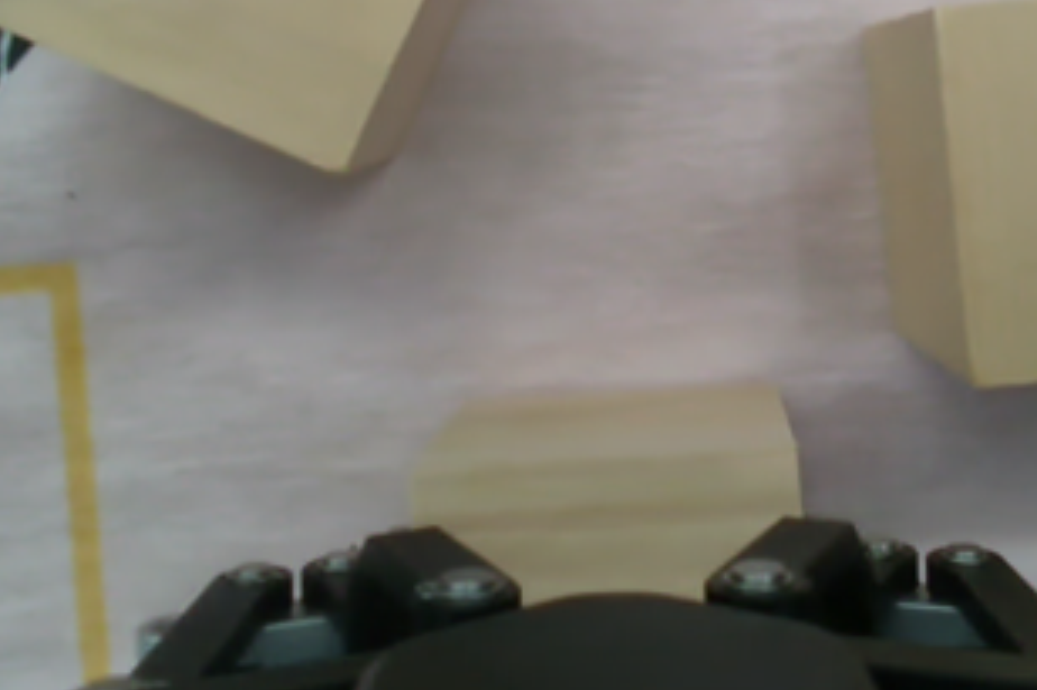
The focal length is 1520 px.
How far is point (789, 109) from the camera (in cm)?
29.4
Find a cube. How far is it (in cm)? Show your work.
Position in the image: (611, 489)
Edge pixels: (412, 507), (799, 487)
Size in pixels = sqrt((799 - 412)**2 + (507 - 487)**2) = 388 px
True size ~ 5.5 cm
Distance = focal length * true size / size in pixels = 1520 * 5.5 / 388 = 21.5 cm
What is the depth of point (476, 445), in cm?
23.1
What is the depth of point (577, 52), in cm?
29.3
